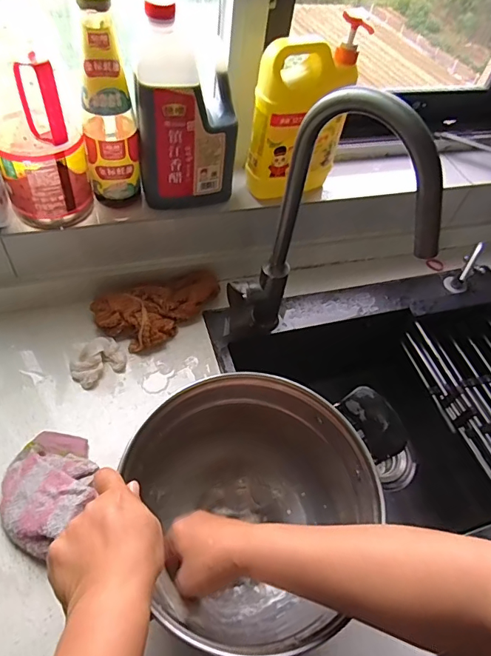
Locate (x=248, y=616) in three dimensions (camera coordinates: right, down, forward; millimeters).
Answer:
(3, 311, 490)

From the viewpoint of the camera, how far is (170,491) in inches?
20.74

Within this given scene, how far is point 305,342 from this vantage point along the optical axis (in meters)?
1.111

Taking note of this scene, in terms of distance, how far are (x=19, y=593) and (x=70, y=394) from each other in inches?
9.57

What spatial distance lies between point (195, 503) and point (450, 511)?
70.6 cm

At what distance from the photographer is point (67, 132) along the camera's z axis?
551 mm

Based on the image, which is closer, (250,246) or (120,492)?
(120,492)

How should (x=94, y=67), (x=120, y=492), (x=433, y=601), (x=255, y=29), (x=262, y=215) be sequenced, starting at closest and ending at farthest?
1. (x=433, y=601)
2. (x=120, y=492)
3. (x=94, y=67)
4. (x=255, y=29)
5. (x=262, y=215)

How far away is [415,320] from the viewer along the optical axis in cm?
82.5

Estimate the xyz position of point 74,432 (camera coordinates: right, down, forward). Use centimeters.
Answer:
(-23.1, 14.1, 60.0)

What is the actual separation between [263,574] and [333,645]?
21.0cm

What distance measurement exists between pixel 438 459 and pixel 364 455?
0.649 meters

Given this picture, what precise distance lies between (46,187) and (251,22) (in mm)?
353

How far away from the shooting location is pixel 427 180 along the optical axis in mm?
407

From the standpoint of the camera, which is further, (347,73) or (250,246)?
(250,246)

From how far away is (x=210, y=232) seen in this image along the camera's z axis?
0.752 meters

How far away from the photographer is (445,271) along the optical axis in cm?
89.8

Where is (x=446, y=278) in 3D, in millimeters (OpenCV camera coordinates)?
(397, -99, 885)

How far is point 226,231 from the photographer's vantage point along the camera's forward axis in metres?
0.751

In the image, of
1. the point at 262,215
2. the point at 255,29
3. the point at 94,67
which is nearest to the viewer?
the point at 94,67

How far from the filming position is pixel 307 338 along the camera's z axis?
1.110 metres

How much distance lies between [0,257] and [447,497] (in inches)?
39.39

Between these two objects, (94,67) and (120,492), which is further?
(94,67)
